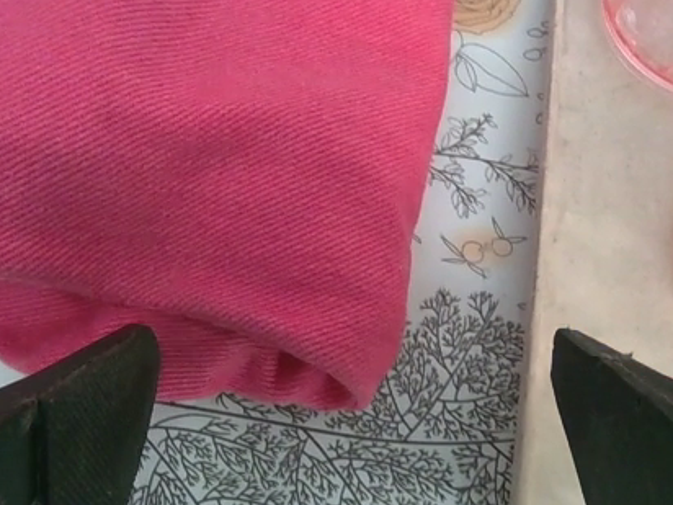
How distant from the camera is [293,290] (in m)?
0.144

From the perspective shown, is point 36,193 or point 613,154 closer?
point 36,193

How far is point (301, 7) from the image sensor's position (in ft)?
0.531

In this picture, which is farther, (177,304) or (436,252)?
(436,252)

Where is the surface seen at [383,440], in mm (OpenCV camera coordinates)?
(12, 50, 169)

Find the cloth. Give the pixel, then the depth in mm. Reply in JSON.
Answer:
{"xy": [157, 79], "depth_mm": 137}

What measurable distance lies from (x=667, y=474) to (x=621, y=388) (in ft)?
0.061

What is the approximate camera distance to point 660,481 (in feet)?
0.311

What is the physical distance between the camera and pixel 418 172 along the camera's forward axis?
16.4 centimetres

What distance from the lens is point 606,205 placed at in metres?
0.191

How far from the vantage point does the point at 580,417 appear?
5.03 inches

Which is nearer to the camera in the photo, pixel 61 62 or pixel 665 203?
pixel 61 62

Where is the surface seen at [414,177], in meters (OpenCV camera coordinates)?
(0.020, -0.019, 0.162)

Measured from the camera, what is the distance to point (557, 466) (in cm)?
16.8

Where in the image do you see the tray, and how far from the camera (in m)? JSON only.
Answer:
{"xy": [621, 242], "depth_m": 0.188}

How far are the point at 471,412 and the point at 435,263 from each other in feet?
0.139

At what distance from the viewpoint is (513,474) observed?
167 mm

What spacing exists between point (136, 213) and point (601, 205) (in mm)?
134

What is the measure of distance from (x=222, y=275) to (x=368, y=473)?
66 mm
